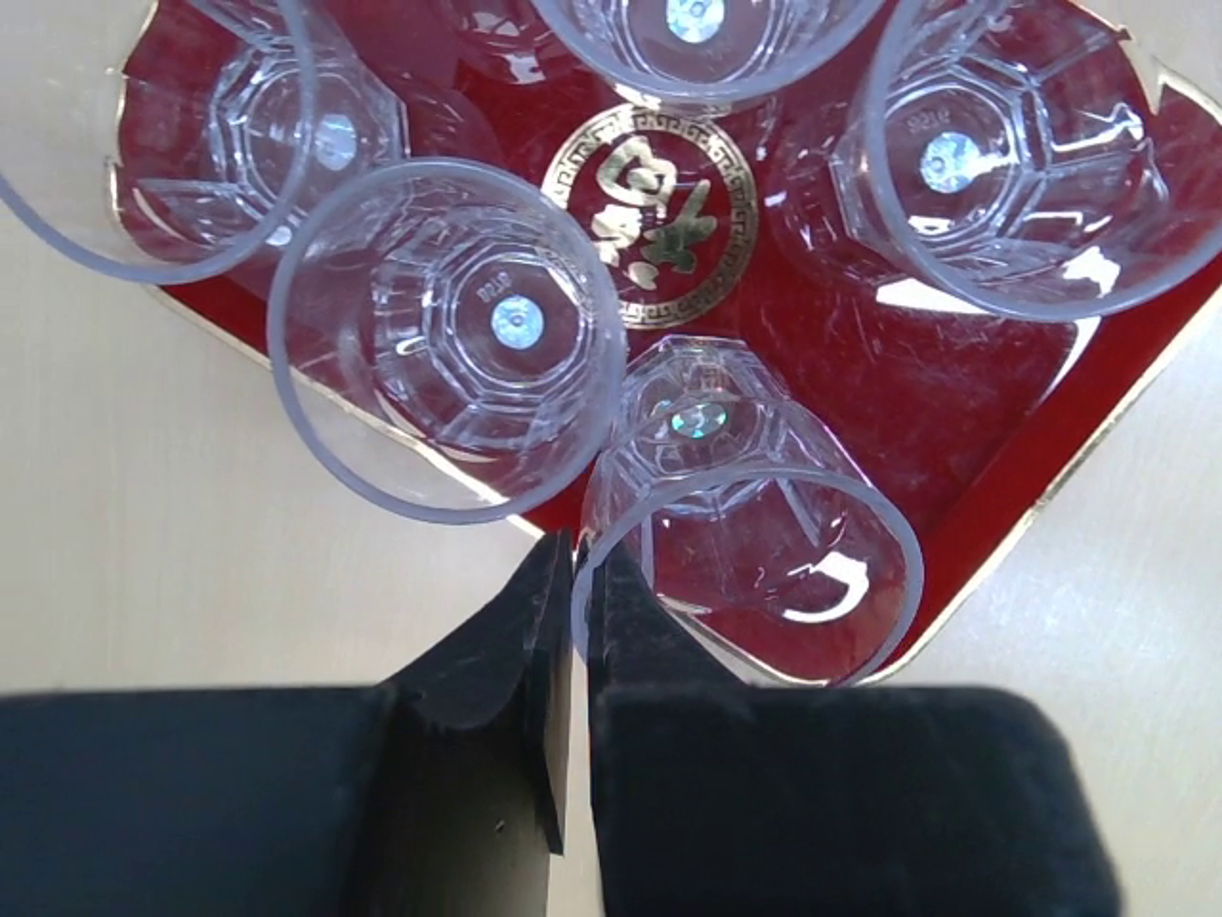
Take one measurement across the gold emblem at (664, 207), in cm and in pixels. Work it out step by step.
Real size ≈ 5.4 cm
Edge pixels: (605, 112), (722, 298)
Size in pixels = √((722 - 605)² + (298 - 112)²) = 220 px
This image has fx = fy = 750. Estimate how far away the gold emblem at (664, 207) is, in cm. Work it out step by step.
Distance from the camera = focal length × real size / size in pixels = 750 × 5.4 / 220 = 18.4 cm
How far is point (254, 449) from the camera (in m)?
0.21
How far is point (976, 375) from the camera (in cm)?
19.2
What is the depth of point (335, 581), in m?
0.22
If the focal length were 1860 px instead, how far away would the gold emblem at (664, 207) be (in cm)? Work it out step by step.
Distance from the camera = focal length × real size / size in pixels = 1860 × 5.4 / 220 = 45.7 cm
